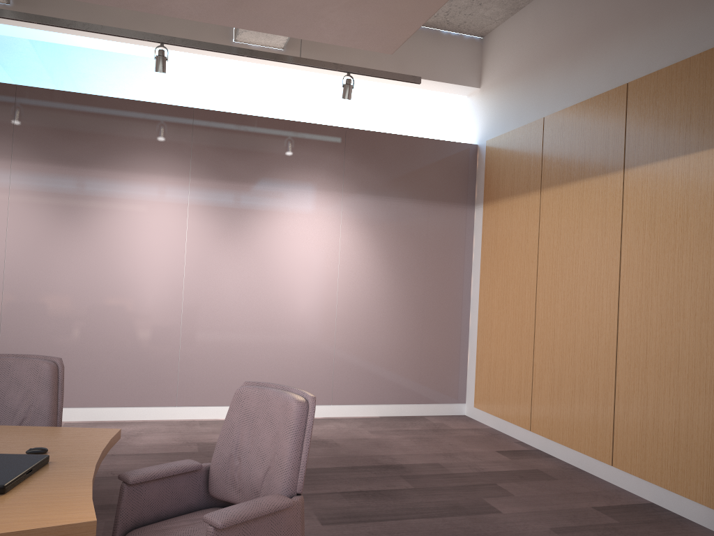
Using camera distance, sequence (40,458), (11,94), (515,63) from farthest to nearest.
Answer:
(515,63), (11,94), (40,458)

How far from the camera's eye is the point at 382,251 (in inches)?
261

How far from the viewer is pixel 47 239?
5652 mm

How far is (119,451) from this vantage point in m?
4.82

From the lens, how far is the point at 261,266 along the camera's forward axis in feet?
20.5

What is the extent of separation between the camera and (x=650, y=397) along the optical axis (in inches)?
170

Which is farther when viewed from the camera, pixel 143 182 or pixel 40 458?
pixel 143 182

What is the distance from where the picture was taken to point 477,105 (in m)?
7.06

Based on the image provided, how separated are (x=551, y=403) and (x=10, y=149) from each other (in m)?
5.32

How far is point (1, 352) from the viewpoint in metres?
5.53

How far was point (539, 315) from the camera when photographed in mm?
5657

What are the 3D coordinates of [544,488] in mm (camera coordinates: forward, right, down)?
(4446, 1351, 1587)

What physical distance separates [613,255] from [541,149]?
1.45m

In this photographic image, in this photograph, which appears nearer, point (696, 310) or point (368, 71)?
point (696, 310)

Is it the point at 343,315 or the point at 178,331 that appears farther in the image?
the point at 343,315

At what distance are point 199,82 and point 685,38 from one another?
4.46 metres

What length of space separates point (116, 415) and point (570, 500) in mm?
4058

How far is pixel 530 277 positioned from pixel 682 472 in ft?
7.35

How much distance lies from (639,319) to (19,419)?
13.1 ft

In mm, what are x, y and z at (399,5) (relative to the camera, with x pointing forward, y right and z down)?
(3739, 255, -1587)

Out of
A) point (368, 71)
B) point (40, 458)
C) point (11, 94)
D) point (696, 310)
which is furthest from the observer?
point (11, 94)

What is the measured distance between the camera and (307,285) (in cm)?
638

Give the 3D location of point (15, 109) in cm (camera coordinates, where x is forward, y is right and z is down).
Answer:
(559, -308, -143)
